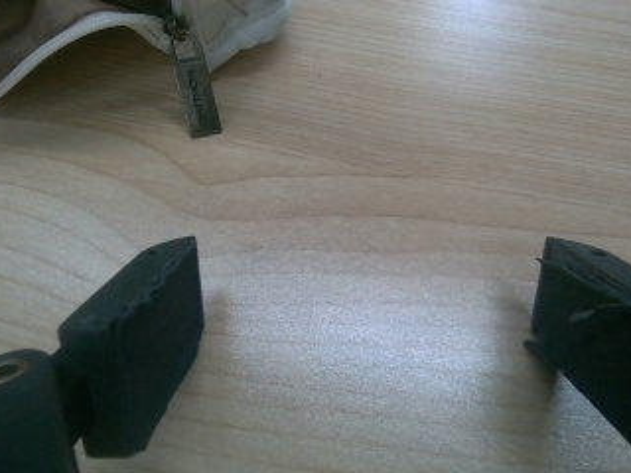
- Is pixel <162, 272> farther from the camera than pixel <342, 391>, or is it the other way around?
- pixel <342, 391>
- what depth is pixel <555, 369> at
Roughly is fine.
- 10 cm
- Is pixel <233, 414> more than 4 cm from where the picture was taken?
- yep
- I'd like the distance from the camera to pixel <501, 328>. Roughly is fine.
- 10 cm
- how far is it pixel <342, 391> to pixel <501, 328>
Roughly is fine.
- 4 cm
- Depth reading at pixel <298, 357>? Roughly is fine.
- 10 cm
- Estimate the real-world distance between pixel <298, 357> and pixel <559, 418>. Roughly is fine.
- 6 cm
- What distance is pixel <559, 418> from the camera at? Roughly is fine.
- 9 cm
